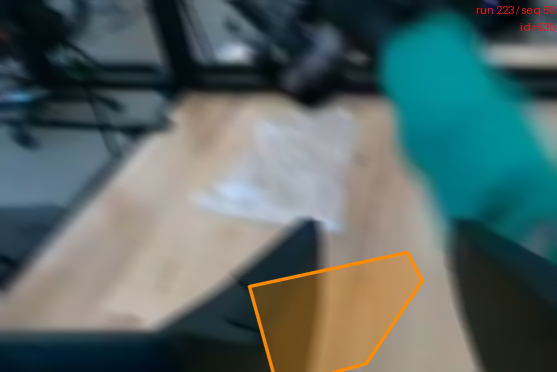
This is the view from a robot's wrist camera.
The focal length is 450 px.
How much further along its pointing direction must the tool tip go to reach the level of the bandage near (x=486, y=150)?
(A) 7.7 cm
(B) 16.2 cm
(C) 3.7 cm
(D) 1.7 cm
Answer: D
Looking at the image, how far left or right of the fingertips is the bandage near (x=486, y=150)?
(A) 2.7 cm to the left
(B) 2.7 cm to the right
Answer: B
